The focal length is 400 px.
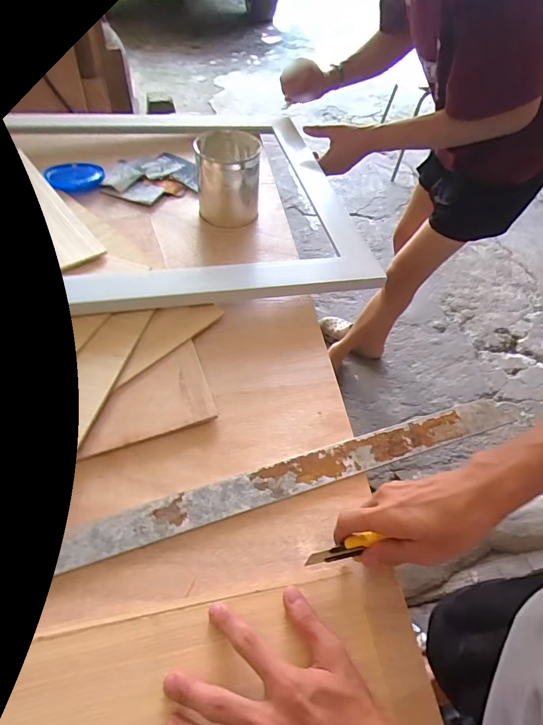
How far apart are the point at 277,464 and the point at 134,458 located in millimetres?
149

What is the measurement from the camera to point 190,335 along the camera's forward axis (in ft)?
1.674

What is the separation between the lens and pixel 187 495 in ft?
1.294

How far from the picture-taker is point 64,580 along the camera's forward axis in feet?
1.139

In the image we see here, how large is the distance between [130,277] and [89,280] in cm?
5.2

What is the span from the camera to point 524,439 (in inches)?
12.52

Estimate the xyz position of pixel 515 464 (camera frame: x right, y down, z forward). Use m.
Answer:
(0.186, 0.078, 0.307)

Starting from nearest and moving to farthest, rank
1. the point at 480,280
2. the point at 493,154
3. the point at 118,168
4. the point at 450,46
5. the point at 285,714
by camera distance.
the point at 285,714
the point at 450,46
the point at 118,168
the point at 493,154
the point at 480,280

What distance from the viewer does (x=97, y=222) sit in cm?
64.3

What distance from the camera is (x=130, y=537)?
368 mm

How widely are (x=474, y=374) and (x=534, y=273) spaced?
0.800 meters

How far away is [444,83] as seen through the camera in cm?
69.2

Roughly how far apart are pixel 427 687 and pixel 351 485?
0.170m

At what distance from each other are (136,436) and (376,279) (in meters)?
0.385

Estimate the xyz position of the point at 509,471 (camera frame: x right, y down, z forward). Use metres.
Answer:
(0.182, 0.083, 0.307)

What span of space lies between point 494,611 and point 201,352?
481 millimetres

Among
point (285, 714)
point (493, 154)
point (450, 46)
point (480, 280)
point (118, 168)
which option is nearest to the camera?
point (285, 714)

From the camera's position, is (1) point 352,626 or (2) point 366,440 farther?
(2) point 366,440

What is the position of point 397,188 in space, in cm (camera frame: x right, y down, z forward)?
(74.4, -102.2, 236.6)

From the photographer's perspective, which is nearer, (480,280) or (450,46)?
(450,46)

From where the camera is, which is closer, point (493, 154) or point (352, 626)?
point (352, 626)

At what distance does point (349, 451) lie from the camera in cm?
43.7

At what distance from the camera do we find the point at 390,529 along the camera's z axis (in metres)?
0.328
